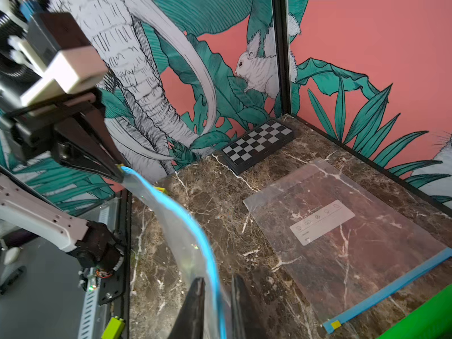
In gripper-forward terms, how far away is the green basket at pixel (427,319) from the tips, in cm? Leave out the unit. 7.9
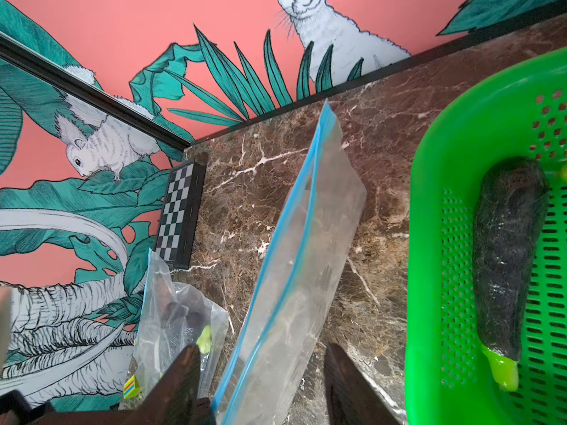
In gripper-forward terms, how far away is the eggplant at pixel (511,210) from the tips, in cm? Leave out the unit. 10.3
